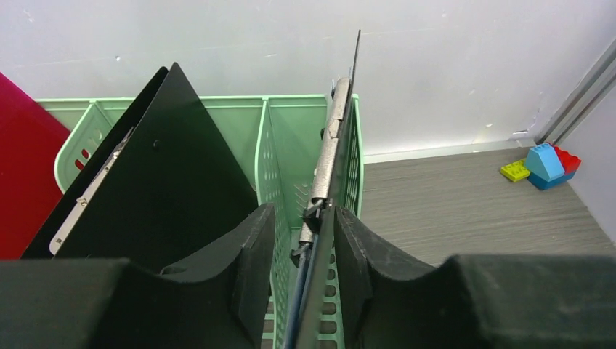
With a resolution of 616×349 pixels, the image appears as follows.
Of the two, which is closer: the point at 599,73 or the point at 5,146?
the point at 5,146

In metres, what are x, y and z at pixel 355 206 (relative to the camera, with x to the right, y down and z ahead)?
(0.039, 0.025, 0.256)

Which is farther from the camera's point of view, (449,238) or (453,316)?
(449,238)

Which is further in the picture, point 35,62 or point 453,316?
point 35,62

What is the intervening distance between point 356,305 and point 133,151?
177 millimetres

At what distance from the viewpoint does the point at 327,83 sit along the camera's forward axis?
1.533 feet

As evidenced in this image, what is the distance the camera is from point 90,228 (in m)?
0.17

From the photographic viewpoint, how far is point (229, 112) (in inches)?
11.59

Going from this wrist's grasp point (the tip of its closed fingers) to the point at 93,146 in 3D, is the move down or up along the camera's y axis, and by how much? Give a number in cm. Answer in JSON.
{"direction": "up", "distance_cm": 4.5}

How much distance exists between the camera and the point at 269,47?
41.3 cm

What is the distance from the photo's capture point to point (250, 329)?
0.10 m

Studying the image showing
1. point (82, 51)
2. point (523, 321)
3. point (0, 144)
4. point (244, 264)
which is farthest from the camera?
point (82, 51)

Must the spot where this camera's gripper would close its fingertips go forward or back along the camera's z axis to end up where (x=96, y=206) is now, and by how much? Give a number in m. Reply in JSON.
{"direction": "forward", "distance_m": 0.025}

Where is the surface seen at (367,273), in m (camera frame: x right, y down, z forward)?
(0.014, 0.024, 0.075)

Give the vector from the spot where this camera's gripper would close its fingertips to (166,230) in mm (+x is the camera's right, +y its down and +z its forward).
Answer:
(-102, 23, 82)

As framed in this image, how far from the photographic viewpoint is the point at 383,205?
0.53 meters

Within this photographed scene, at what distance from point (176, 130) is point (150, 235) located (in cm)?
8.1

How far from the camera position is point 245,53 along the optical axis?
0.42 m

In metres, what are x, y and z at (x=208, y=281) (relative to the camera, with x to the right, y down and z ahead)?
(-0.019, 0.020, 0.059)

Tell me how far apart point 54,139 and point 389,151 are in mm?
497

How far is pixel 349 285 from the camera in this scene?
10.3 centimetres

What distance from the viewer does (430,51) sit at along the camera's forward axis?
44.0 cm

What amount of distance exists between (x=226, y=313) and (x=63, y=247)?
0.452 feet

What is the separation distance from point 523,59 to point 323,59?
30.6 centimetres

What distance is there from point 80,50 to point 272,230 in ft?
1.32

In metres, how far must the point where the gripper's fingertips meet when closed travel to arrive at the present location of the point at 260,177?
0.11

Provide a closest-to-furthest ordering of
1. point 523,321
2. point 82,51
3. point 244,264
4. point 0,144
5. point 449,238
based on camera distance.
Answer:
point 523,321
point 244,264
point 0,144
point 82,51
point 449,238
